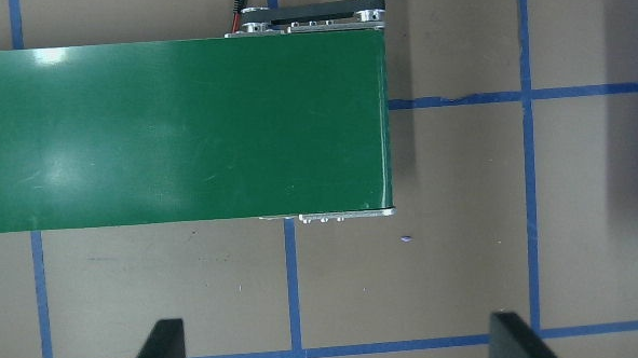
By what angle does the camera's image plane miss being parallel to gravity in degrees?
81
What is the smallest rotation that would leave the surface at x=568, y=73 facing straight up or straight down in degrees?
0
